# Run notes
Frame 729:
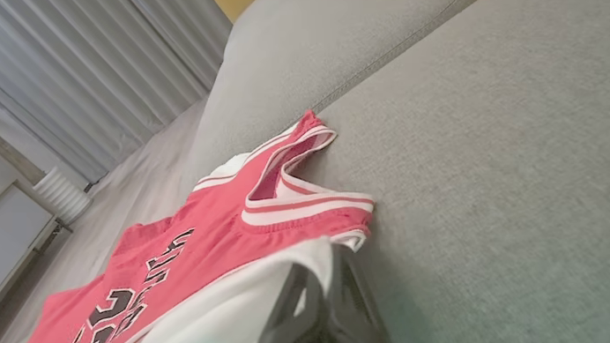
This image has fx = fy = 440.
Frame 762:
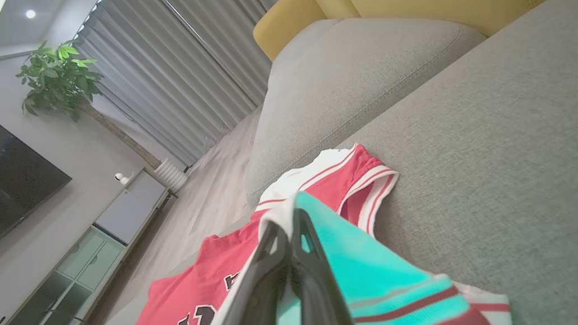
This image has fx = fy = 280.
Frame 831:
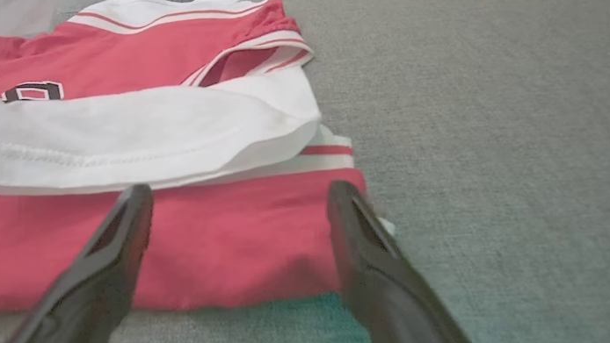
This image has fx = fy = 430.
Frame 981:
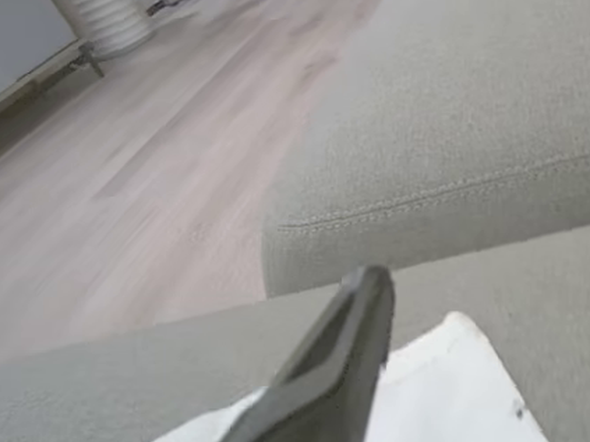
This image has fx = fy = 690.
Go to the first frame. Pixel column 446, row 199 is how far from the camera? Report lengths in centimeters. 21.5
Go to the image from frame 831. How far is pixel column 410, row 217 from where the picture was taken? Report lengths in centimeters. 16.1
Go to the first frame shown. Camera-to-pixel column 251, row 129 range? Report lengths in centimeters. 66.6
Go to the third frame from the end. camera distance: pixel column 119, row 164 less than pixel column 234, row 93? Yes
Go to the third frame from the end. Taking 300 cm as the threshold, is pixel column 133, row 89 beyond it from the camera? Yes
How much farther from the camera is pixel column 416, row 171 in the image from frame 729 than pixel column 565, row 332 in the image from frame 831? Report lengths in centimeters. 11.3
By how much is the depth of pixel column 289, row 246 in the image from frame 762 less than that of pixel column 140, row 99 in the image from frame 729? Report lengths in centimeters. 373.9
